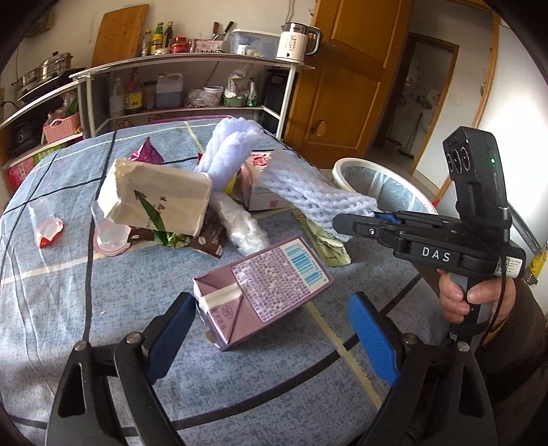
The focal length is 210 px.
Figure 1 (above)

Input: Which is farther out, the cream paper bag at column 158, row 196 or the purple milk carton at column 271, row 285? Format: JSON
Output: {"result": "cream paper bag"}
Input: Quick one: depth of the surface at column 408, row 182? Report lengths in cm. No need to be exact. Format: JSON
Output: {"result_cm": 40}
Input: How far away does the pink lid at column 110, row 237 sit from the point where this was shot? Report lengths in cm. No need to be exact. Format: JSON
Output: {"result_cm": 16}
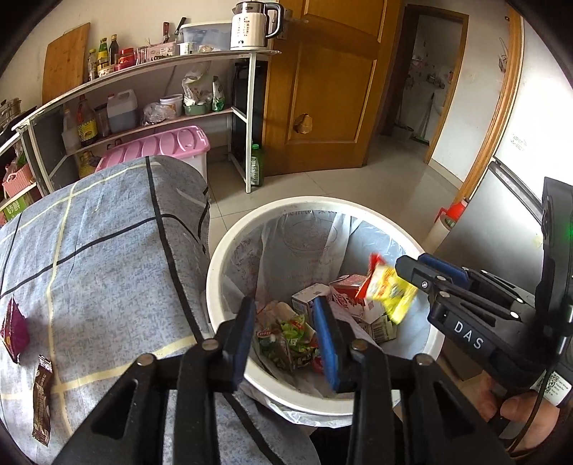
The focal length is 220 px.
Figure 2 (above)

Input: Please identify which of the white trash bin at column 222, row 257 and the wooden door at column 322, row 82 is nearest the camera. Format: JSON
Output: {"result": "white trash bin"}
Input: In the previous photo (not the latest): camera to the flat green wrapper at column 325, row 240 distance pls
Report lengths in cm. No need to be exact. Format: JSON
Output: {"result_cm": 20}
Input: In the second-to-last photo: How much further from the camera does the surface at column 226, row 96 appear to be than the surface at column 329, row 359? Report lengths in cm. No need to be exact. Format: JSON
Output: {"result_cm": 92}
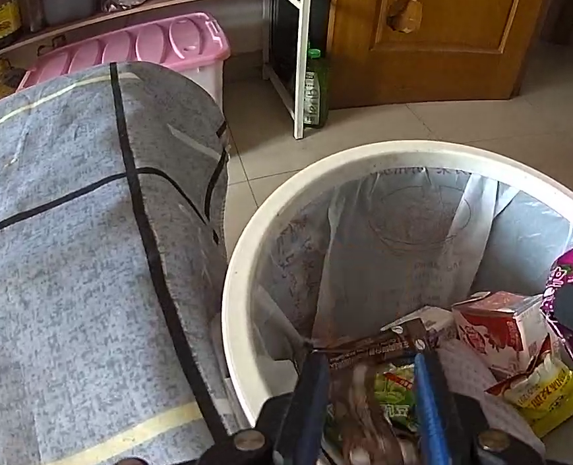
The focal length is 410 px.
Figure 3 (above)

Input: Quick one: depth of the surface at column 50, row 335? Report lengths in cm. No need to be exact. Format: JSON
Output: {"result_cm": 16}
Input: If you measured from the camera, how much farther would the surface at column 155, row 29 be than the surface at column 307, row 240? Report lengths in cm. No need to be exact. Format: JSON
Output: {"result_cm": 71}
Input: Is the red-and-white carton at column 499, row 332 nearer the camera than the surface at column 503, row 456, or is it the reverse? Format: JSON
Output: {"result": "surface at column 503, row 456"}
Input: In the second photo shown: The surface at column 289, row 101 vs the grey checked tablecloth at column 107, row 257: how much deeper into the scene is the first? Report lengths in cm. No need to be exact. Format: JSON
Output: {"result_cm": 77}
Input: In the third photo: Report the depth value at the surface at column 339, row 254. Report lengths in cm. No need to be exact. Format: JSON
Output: {"result_cm": 27}
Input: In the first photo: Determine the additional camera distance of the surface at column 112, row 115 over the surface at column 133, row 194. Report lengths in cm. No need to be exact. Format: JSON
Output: {"result_cm": 66}
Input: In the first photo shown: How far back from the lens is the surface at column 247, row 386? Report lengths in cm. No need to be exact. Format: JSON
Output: {"result_cm": 10}
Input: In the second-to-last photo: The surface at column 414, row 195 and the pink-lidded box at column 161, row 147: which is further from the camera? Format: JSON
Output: {"result": "surface at column 414, row 195"}
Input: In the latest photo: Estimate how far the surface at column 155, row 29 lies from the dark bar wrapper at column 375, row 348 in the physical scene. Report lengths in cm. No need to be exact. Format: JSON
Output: {"result_cm": 103}
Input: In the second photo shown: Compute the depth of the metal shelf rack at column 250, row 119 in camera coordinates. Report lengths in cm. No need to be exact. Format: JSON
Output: {"result_cm": 83}
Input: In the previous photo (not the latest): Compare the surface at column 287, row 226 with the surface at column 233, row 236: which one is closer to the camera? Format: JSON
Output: {"result": "surface at column 233, row 236"}
